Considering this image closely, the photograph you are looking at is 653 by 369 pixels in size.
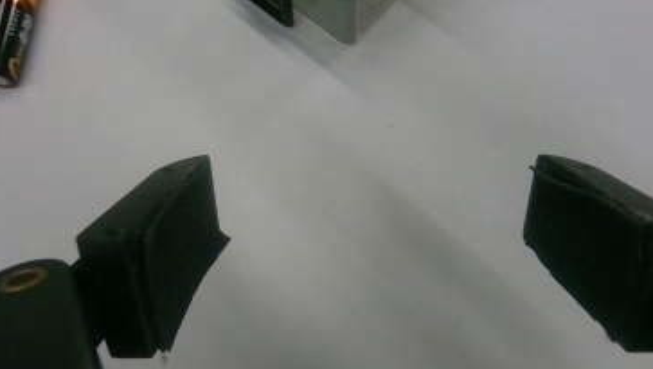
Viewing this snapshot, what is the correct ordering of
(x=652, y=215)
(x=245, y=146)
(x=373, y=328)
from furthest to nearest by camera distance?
(x=245, y=146) → (x=373, y=328) → (x=652, y=215)

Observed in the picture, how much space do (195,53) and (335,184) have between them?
0.280 feet

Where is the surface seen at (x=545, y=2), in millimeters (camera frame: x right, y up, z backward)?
(95, 79, -164)

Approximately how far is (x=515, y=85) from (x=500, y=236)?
62mm

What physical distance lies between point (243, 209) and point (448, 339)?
8.8 cm

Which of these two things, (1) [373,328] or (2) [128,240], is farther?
(1) [373,328]

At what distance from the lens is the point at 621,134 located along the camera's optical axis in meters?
0.145

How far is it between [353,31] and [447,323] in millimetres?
116

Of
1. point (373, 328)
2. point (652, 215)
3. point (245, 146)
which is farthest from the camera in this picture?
point (245, 146)

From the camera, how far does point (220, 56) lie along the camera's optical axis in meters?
0.170

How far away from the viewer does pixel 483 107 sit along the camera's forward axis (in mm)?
154

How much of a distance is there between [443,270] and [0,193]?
0.580 ft

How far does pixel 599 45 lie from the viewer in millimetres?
156

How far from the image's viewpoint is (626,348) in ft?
0.226

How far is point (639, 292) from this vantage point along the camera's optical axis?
6.5 centimetres

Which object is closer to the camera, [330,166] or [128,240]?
[128,240]

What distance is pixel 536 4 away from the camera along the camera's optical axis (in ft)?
0.538

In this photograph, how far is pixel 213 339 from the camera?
5.55 inches

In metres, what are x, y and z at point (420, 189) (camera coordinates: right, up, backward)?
(0.036, -0.002, -0.148)

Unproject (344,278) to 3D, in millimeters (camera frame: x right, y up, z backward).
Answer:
(7, -34, -142)

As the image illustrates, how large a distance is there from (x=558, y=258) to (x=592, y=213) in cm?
1.5

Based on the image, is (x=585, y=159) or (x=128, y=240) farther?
(x=585, y=159)

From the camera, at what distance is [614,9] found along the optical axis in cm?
16.0
